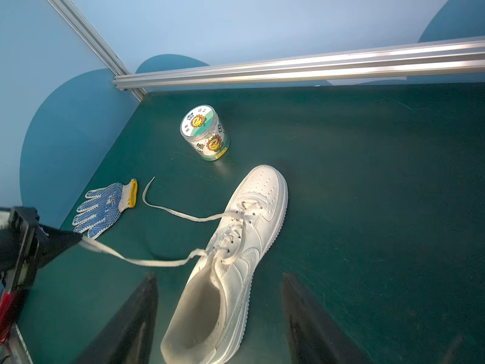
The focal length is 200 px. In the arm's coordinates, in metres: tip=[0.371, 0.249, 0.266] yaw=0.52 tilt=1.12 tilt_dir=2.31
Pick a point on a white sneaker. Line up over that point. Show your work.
White sneaker: pixel (204, 334)
Spot straight below the gripper: (288, 304)
Error right in the picture ≈ -0.091 m
Error up in the picture ≈ -0.028 m
Picture right, in the arm's axes = (cos(yaw), sin(yaw)) = (cos(0.52), sin(0.52)) = (0.868, 0.497)
Picture up, in the arm's axes = (-sin(yaw), cos(yaw)) = (-0.497, 0.868)
Move = error right × picture right + error up × picture up = -0.091 × (0.868, 0.497) + (-0.028) × (-0.497, 0.868) = (-0.065, -0.070) m
New position = tip + move = (0.371, 0.249) + (-0.065, -0.070) = (0.306, 0.179) m
Length of the move = √((-0.065)² + (-0.070)²) = 0.096 m
Already lined up (within 0.02 m)? 0.096 ≥ 0.02, so no
